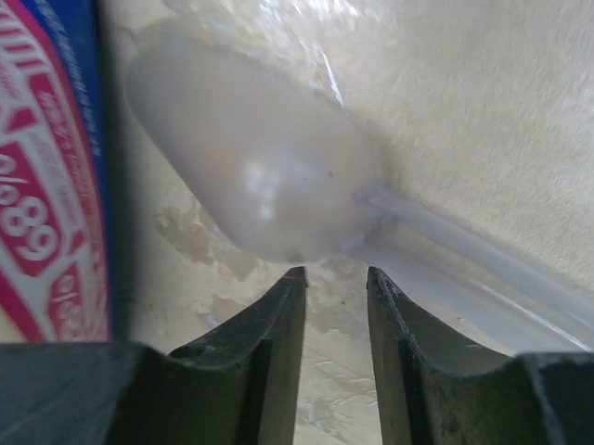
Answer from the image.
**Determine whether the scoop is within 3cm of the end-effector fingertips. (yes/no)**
no

